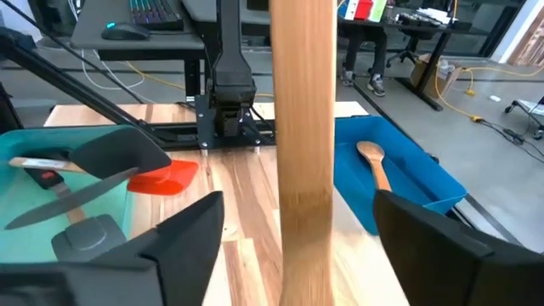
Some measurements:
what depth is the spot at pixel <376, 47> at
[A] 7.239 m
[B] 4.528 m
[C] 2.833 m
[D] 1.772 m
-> [C]
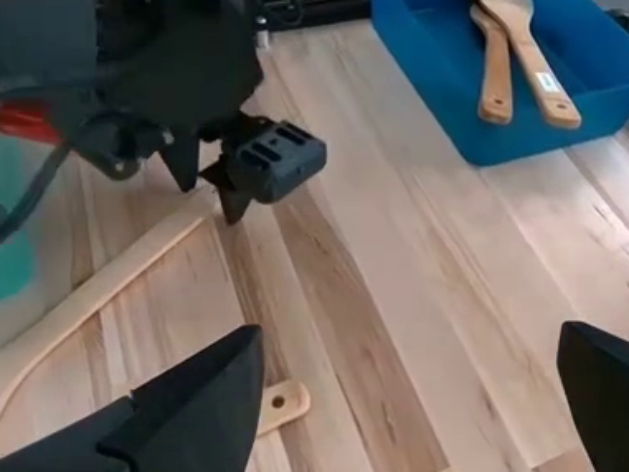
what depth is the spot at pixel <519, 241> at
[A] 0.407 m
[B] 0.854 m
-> [A]
